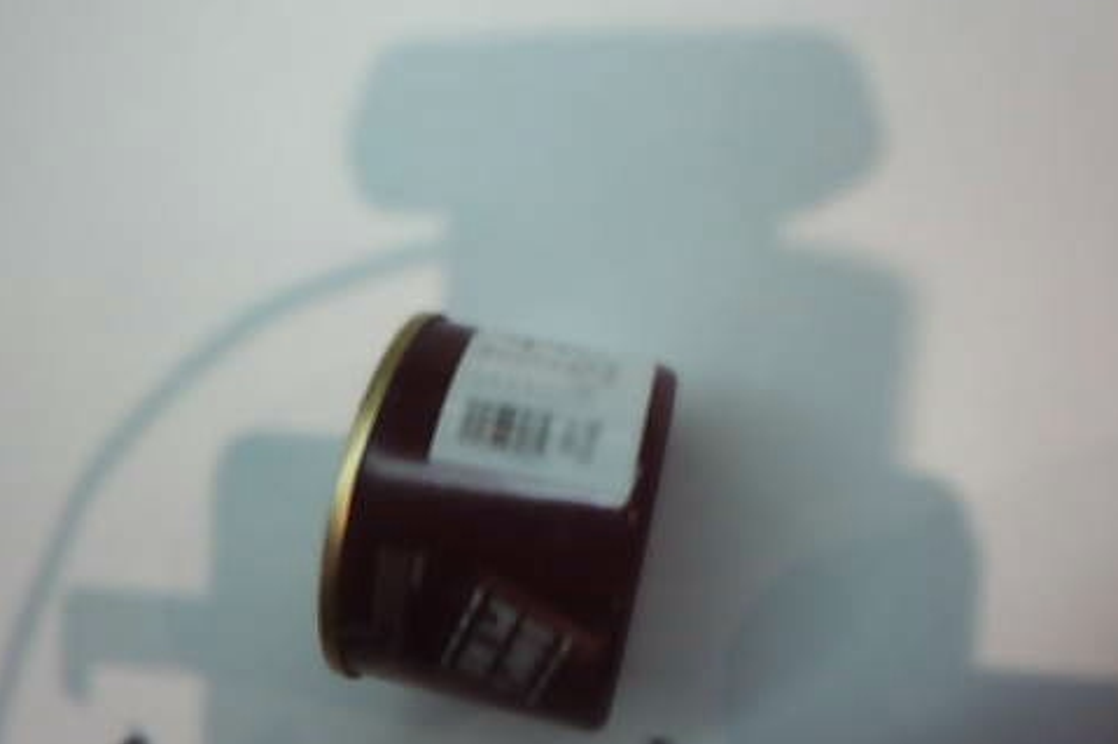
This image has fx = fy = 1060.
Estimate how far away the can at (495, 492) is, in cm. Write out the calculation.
True span ≈ 4.6 cm
Edge pixels: (453, 691), (529, 340)
Span in pixels = √((529 - 453)² + (691 - 340)²) = 359 px
Depth = focal length · true span / span in pixels = 1060 · 4.6 / 359 = 13.6 cm
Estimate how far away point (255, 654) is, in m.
0.19
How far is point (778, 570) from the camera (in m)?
0.17
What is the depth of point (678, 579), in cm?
17.3
